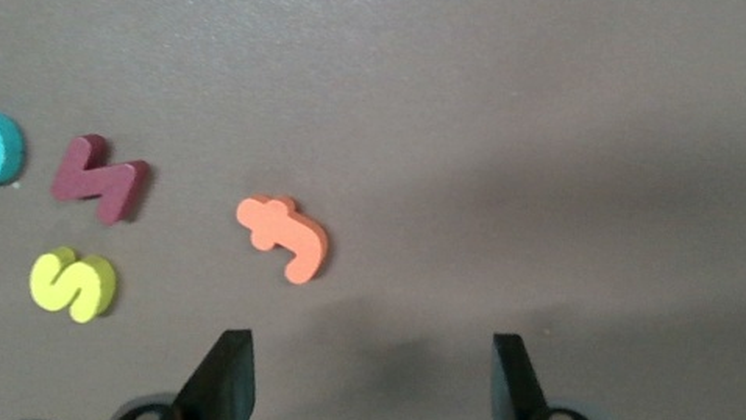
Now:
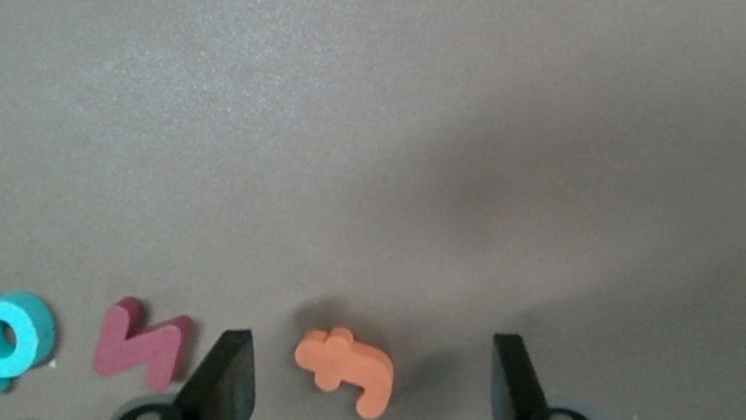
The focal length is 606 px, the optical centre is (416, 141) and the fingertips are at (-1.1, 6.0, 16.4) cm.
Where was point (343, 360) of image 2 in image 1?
[281, 223]
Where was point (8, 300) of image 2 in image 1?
out of view
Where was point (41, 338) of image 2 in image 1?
[8, 156]
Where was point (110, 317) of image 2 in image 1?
[73, 147]
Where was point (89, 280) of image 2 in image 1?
[60, 111]
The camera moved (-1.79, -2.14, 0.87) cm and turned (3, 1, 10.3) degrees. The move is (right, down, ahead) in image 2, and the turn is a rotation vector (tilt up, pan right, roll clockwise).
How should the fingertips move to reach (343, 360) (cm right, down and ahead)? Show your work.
Match in image 1: (281, 223)
Lens distortion: small
Corrected for the turn = (281, 223) rotated by (-3, -1, -10.3) degrees = (289, 280)
Shift in y = 280 - 360 = -80 px
Pixels from centre = 280 - 141 = 139 px
Depth = (focal length · move down - pixels from centre · move ahead) / shift = (606 · (-2.14) - 139 · 0.87) / (-80) = (-1296.84 - 120.93) / (-80) = -1417.77 / (-80) = 17.7 cm
Right of the camera = (x - centre x) · depth / focal length = (343 - 416) · 17.7 / 606 = -2.1 cm
Down from the camera = (y - centre y) · depth / focal length = (360 - 141) · 17.7 / 606 = 6.4 cm
From the fingertips = (right, down, depth) - fingertips = (-2.1, 6.4, 17.7) - (-1.1, 6.0, 16.4) = (-1.0, 0.4, 1.3) cm
Between the fingers? maybe
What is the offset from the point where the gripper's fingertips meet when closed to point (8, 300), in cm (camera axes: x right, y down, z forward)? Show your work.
Match in image 1: out of view, so can't triangulate
Depth by eye ≈ 18.2 cm
Right of the camera = (x - centre x) · depth / focal length = (8 - 416) · 18.2 / 606 = -12.3 cm
Down from the camera = (y - centre y) · depth / focal length = (300 - 141) · 18.2 / 606 = 4.8 cm
From the fingertips = (right, down, depth) - fingertips = (-12.3, 4.8, 18.2) - (-1.1, 6.0, 16.4) = (-11.2, -1.2, 1.8) cm
Between the fingers? no
